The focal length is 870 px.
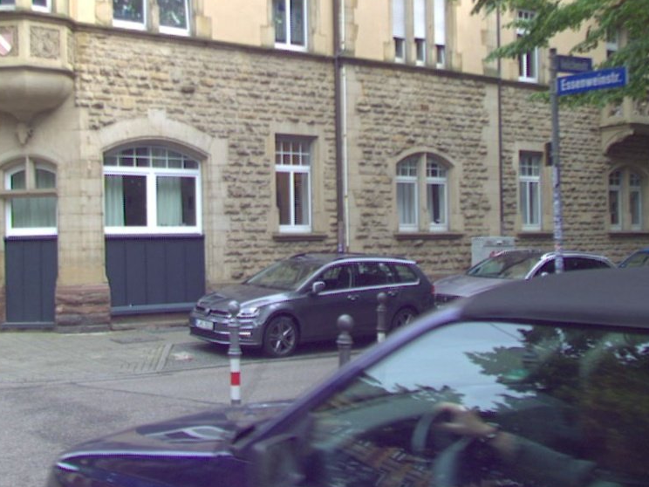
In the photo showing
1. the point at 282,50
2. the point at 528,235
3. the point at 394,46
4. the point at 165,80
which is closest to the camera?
the point at 165,80

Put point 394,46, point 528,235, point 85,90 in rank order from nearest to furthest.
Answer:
point 85,90, point 394,46, point 528,235

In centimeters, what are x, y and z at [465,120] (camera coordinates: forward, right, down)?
(2110, 332, -285)

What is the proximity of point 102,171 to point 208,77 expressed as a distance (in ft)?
9.40

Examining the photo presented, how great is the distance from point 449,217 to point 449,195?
1.66 ft

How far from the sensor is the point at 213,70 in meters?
16.8

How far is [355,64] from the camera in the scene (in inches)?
743

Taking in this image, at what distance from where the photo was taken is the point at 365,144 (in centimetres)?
1908

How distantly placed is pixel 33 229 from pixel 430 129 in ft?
30.9

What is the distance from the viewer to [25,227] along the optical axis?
51.8ft

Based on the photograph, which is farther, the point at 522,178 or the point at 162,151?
the point at 522,178

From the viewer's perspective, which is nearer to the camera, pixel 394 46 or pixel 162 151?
pixel 162 151

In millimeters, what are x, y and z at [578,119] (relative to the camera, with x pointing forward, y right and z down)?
(23898, 6728, -3218)

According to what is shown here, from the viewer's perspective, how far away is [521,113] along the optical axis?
22.5 m

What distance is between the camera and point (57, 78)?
14.5 metres

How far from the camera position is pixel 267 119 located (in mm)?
17625

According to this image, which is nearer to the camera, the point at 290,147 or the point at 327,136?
the point at 327,136

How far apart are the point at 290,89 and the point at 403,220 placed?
4.45m

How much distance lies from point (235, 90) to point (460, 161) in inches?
250

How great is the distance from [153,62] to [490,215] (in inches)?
371

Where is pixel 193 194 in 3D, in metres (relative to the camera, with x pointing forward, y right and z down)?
(18.29, -2.78, -1.02)

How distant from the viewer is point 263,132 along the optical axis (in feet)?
57.4

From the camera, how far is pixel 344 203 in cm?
1864
